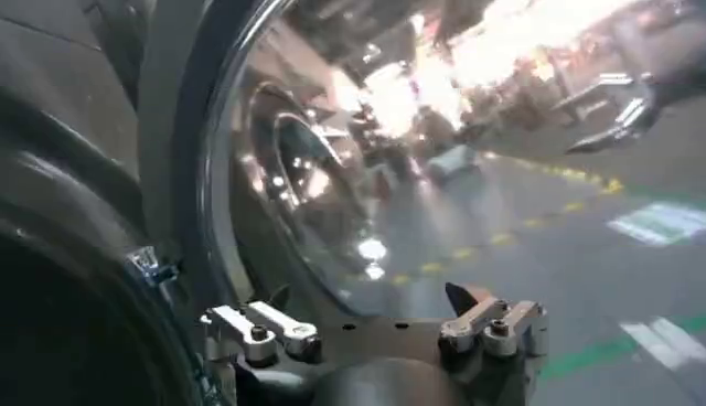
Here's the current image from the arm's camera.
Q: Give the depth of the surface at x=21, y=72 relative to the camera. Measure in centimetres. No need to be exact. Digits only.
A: 31
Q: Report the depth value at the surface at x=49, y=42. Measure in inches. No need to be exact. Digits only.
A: 14
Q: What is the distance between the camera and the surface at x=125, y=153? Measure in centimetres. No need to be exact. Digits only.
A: 38
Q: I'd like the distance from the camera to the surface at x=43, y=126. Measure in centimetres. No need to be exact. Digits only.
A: 31
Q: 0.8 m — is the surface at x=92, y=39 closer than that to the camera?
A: yes
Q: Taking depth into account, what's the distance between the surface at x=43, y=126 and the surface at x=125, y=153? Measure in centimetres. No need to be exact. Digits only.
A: 7
